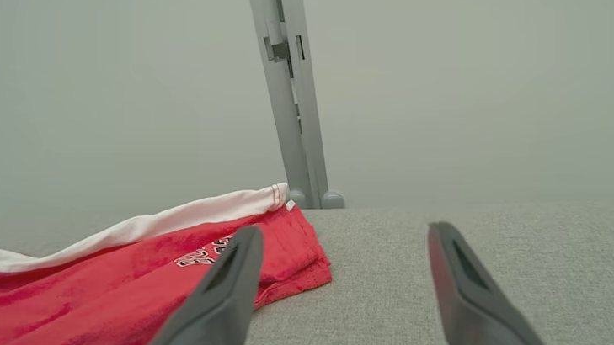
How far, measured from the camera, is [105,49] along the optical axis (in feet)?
2.362

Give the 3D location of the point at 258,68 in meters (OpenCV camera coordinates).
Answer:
(-0.075, -0.162, 0.676)

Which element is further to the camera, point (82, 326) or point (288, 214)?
point (288, 214)

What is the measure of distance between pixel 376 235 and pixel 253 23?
0.428 meters

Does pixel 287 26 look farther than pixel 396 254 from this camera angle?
Yes

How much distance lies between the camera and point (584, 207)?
347 millimetres

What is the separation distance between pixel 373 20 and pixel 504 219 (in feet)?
1.182

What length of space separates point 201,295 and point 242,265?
0.040ft

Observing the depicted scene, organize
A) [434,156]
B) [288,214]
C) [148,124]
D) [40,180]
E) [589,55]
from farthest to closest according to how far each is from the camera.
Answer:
[40,180] > [148,124] > [434,156] > [589,55] > [288,214]

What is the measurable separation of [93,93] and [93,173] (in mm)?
163

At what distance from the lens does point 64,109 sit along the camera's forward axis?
78.7 centimetres

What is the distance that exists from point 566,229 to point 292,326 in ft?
0.758

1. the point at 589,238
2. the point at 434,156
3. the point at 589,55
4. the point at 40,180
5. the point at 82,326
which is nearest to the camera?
the point at 82,326

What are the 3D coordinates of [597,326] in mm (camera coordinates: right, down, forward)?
(167, 89, 222)

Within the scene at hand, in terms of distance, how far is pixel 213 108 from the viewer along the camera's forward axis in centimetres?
72.1

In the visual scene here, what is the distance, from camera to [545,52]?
0.557 metres

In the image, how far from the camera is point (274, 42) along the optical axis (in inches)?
25.78

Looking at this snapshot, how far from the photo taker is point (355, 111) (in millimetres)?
656

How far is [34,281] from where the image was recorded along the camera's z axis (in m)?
0.311

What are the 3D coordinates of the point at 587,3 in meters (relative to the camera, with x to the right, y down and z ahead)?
(0.359, -0.217, 0.523)

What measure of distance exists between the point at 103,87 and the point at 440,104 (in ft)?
1.863

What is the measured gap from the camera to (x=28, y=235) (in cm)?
46.6
